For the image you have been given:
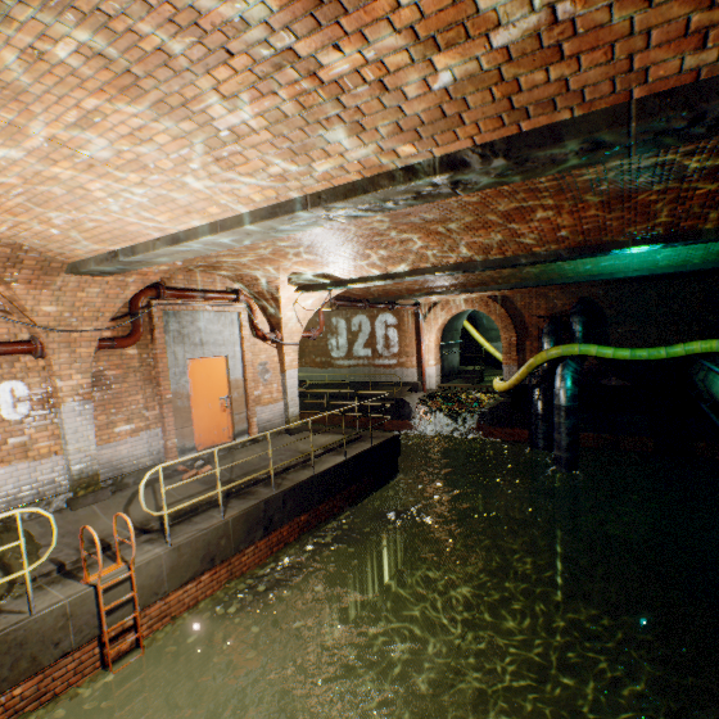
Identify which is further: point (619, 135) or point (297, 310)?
point (297, 310)

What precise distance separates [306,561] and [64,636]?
4.73m

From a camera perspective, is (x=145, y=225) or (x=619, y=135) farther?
(x=145, y=225)

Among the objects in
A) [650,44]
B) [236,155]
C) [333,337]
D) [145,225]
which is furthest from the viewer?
[333,337]

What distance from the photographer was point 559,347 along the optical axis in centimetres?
1319

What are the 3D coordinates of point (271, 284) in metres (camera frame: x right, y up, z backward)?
(-2.09, 1.79, -10.09)

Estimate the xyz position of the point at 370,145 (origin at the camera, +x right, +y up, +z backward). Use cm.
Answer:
(9, 156, -307)

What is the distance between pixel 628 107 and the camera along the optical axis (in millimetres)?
2439

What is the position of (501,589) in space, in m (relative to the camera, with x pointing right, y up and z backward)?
(4.54, -7.35, -12.57)

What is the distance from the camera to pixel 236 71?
2500mm

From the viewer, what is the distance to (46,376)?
23.6 ft

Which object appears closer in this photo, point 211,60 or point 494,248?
point 211,60

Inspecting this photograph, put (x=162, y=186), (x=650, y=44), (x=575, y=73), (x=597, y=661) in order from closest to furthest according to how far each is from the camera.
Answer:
(x=650, y=44) < (x=575, y=73) < (x=162, y=186) < (x=597, y=661)

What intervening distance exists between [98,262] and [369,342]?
15.8 m

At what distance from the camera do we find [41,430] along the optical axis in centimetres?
710

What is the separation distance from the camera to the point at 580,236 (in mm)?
6621

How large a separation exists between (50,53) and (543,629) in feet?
47.1

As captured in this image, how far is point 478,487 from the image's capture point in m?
16.2

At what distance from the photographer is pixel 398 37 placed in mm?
2190

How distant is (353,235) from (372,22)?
480 cm

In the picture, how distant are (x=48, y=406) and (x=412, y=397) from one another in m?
13.5

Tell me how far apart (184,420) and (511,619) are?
1057 centimetres

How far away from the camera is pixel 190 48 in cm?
235
